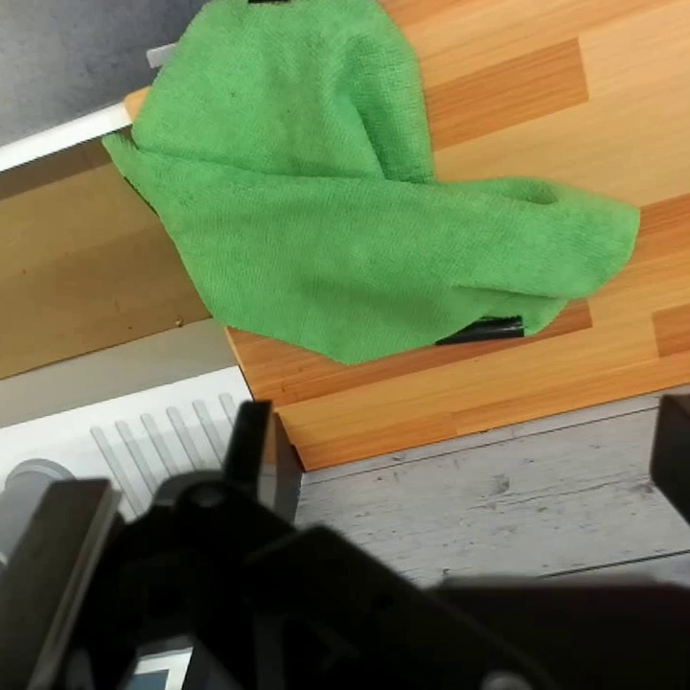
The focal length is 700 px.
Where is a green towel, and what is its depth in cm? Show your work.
Pixel: (351, 257)
Edge pixels: (169, 57), (489, 315)
Span in pixels = √((489 - 169)² + (315 - 57)²) = 411 px
True span ≈ 21.4 cm
Depth = focal length × true span / span in pixels = 700 × 21.4 / 411 = 36.4 cm
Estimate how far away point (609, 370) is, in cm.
42.0
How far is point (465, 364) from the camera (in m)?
0.426
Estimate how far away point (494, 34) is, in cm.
34.3
